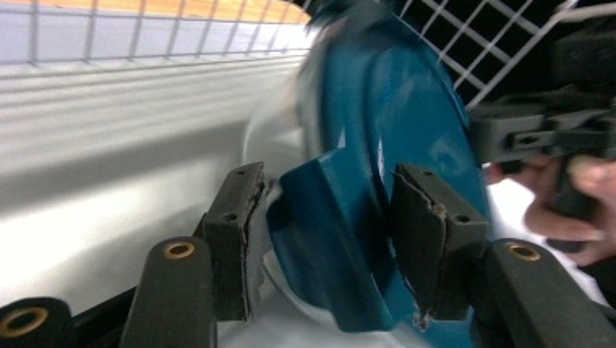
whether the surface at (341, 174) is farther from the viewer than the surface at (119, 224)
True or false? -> False.
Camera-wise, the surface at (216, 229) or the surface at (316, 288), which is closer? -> The surface at (216, 229).
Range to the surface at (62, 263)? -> Roughly 11.4 centimetres.
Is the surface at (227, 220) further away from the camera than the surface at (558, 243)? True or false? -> False.
